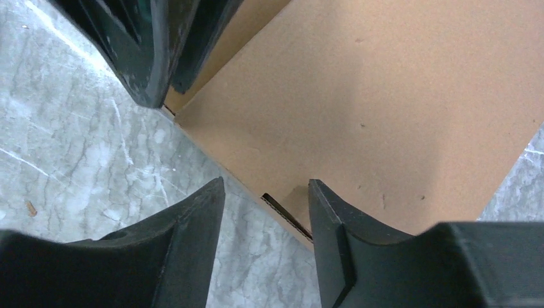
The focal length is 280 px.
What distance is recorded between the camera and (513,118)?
0.189 m

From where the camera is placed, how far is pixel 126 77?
106mm

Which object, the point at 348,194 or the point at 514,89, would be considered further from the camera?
the point at 514,89

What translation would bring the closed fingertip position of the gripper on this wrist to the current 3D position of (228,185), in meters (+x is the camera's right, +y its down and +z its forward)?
(-0.030, 0.005, 0.055)

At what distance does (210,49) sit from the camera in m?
0.106

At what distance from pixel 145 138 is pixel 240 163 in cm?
8.7

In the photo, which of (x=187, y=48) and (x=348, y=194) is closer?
(x=187, y=48)

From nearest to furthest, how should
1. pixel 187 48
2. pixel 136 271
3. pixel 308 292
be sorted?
pixel 136 271
pixel 187 48
pixel 308 292

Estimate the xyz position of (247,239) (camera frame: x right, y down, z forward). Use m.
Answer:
(-0.022, 0.064, 0.208)

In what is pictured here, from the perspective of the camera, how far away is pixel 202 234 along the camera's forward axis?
109mm

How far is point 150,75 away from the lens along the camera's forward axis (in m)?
0.096

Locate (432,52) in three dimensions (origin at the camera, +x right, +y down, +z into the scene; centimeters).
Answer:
(9.7, -6.3, 17.3)

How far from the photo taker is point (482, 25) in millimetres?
182

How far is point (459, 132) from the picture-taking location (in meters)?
0.177

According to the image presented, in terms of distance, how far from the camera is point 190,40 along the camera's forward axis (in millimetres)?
105

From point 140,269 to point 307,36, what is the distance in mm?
137

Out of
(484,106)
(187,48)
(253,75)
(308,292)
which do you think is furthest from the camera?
(308,292)

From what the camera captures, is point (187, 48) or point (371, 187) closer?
point (187, 48)

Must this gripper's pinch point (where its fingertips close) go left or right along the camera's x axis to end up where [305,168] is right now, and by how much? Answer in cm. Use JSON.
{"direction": "right", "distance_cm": 2.1}

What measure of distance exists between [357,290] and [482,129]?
172 mm

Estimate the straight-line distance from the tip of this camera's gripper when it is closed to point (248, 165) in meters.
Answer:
0.015

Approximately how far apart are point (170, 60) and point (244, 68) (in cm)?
6.0

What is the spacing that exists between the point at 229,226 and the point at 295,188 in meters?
0.079

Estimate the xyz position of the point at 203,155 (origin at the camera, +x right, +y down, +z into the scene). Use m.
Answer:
(-0.053, 0.002, 0.200)

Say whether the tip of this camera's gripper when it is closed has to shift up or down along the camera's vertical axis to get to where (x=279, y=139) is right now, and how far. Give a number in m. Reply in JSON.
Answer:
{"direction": "up", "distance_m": 0.026}

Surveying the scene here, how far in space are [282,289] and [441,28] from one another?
21.3 cm

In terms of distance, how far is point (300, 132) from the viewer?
0.496 ft
